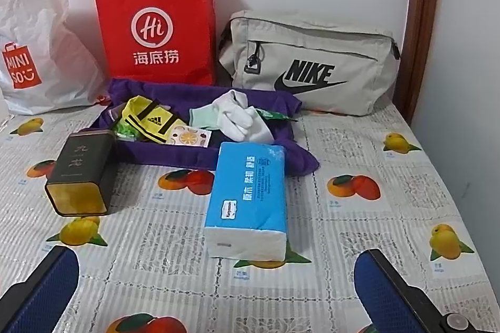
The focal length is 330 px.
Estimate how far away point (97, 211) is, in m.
0.421
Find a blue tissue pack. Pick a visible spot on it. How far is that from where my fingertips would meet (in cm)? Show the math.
Where the fingertips would meet: pixel (219, 245), depth ≈ 12.9 cm
Blue tissue pack: pixel (247, 199), depth ≈ 35.6 cm
Forward = object depth - fingertip depth = 35.6 - 12.9 = 22.7 cm
Right of the fingertips ≈ 3.3 cm
Down from the fingertips ≈ 1.1 cm
Straight-line distance = sqrt(forward^2 + right^2 + down^2) = sqrt(22.7^2 + 3.3^2 + 1.1^2) = 23.0 cm
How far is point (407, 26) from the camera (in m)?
0.664
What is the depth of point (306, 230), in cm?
39.1
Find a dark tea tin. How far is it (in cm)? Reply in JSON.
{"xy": [81, 175], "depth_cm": 39.3}
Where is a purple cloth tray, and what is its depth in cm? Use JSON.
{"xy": [152, 154], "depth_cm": 49.2}
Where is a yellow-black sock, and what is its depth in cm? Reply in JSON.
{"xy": [150, 117], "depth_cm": 54.7}
